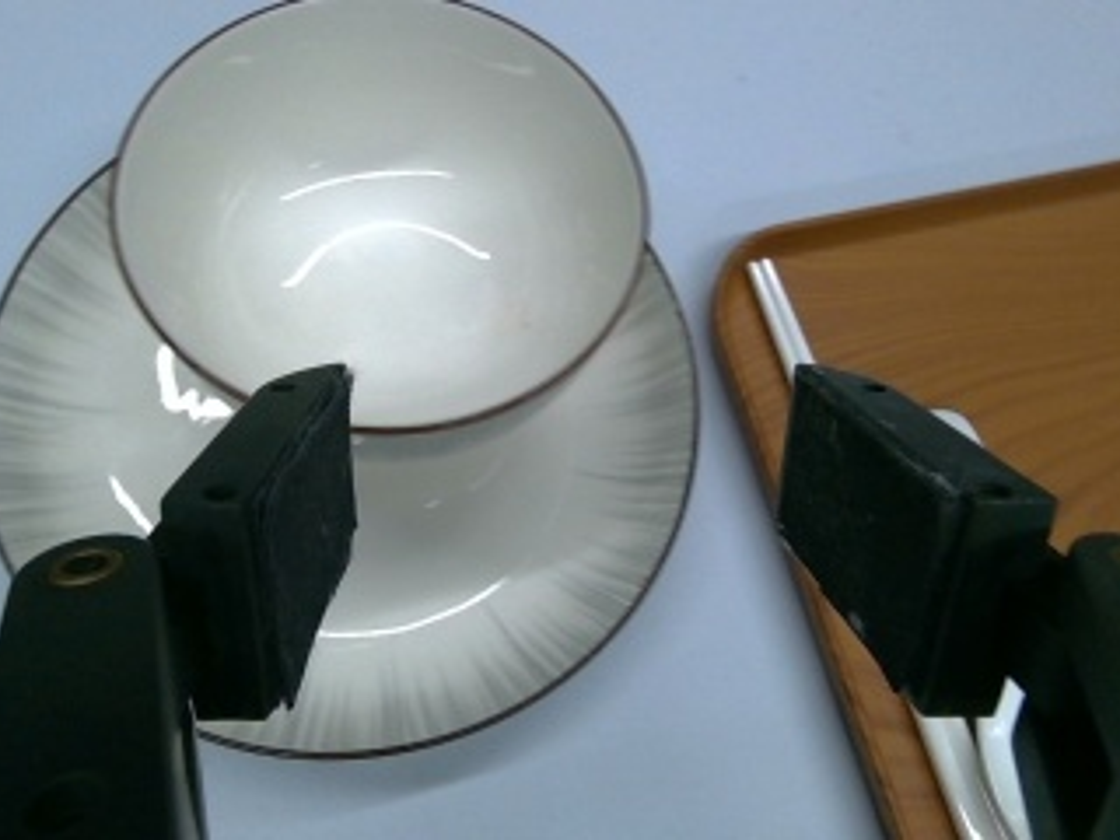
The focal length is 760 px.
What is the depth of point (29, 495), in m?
0.183
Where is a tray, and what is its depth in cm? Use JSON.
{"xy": [1044, 299], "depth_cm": 26.0}
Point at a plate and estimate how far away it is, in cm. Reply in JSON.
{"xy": [519, 505], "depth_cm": 21.7}
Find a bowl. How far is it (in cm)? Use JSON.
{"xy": [292, 148], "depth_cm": 20.0}
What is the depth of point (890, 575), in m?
0.082
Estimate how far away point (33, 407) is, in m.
0.191
